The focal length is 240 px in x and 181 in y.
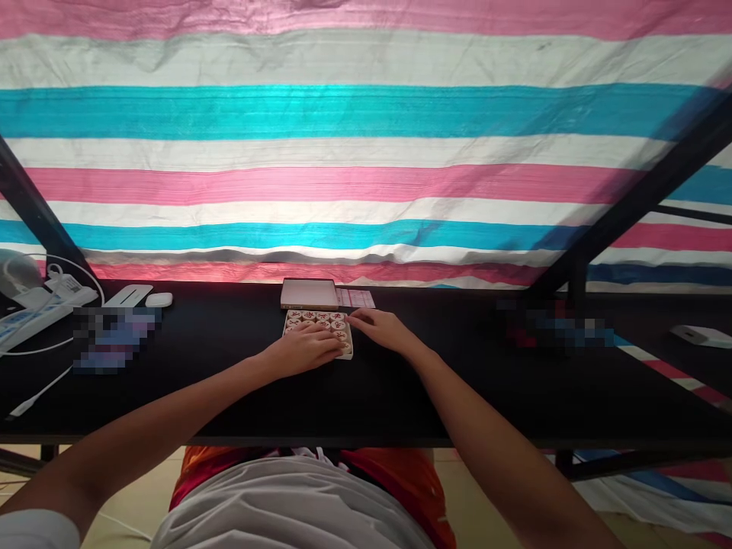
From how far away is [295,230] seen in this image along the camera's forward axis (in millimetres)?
479

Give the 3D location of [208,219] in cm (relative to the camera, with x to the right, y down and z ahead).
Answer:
(-29.4, -14.0, 39.8)

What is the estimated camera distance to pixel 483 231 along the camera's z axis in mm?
583

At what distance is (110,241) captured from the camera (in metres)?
0.376

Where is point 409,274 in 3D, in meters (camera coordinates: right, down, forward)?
(0.098, 0.001, 0.654)

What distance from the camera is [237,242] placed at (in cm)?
46.1

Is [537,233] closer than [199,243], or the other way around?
[199,243]

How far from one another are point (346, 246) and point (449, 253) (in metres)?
0.227

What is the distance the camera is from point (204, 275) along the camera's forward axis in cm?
51.7

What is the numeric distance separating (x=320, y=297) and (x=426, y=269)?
27.4cm

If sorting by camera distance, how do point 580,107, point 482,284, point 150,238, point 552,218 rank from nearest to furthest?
point 150,238 < point 580,107 < point 552,218 < point 482,284

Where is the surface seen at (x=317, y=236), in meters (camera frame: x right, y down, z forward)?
(-0.102, -0.106, 0.507)

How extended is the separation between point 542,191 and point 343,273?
1.306 feet

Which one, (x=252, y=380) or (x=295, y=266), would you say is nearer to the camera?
(x=252, y=380)

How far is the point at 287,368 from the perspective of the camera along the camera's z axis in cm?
30.6

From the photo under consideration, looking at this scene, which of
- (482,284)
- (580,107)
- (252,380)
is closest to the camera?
(252,380)

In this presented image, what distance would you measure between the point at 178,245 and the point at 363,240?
404 mm

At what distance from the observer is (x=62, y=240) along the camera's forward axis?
343 mm

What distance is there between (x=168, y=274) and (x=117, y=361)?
0.282 m

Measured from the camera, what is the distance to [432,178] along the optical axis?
480mm

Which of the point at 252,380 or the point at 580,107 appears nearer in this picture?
the point at 252,380

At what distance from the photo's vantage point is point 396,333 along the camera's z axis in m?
0.416

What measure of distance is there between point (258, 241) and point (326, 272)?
0.188 meters
